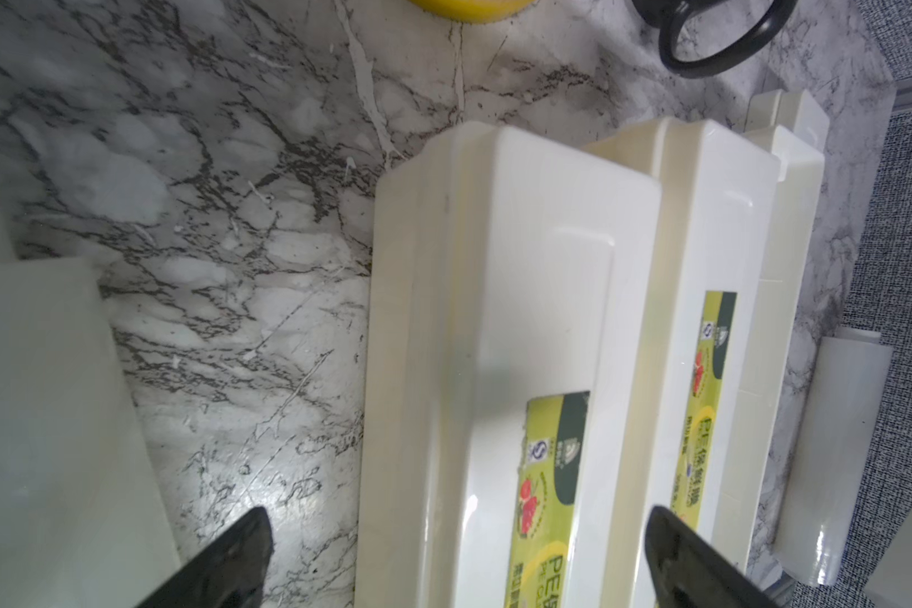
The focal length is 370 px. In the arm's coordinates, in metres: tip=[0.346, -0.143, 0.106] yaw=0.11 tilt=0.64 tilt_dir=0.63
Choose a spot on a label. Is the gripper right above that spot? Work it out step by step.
Label: pixel (547, 461)
Going straight down, the gripper lands at: (418, 489)
Gap right in the image ≈ 0.039 m
Gap up in the image ≈ 0.002 m
Image right, in the arm's axes = (cos(yaw), sin(yaw)) = (cos(0.11), sin(0.11)) = (0.994, 0.110)
Image up, in the arm's axes = (-sin(yaw), cos(yaw)) = (-0.110, 0.994)
Move = gap right × image right + gap up × image up = 0.039 × (0.994, 0.110) + 0.002 × (-0.110, 0.994) = (0.039, 0.006) m
Target = tip + move = (0.346, -0.143) + (0.039, 0.006) = (0.385, -0.137) m
Distance to move = √(0.039² + 0.006²) = 0.039 m
Lined up (within 0.02 m)? 0.039 ≥ 0.02, so no
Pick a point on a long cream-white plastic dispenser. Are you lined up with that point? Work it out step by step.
Long cream-white plastic dispenser: pixel (517, 225)
Going straight down, the gripper lands at: (418, 489)
Gap right in the image ≈ 0.024 m
Gap up in the image ≈ 0.071 m
Image right, in the arm's axes = (cos(yaw), sin(yaw)) = (cos(0.11), sin(0.11)) = (0.994, 0.110)
Image up, in the arm's axes = (-sin(yaw), cos(yaw)) = (-0.110, 0.994)
Move = gap right × image right + gap up × image up = 0.024 × (0.994, 0.110) + 0.071 × (-0.110, 0.994) = (0.016, 0.073) m
Target = tip + move = (0.346, -0.143) + (0.016, 0.073) = (0.362, -0.070) m
Distance to move = √(0.016² + 0.073²) = 0.075 m
Lined up (within 0.02 m)? 0.075 ≥ 0.02, so no
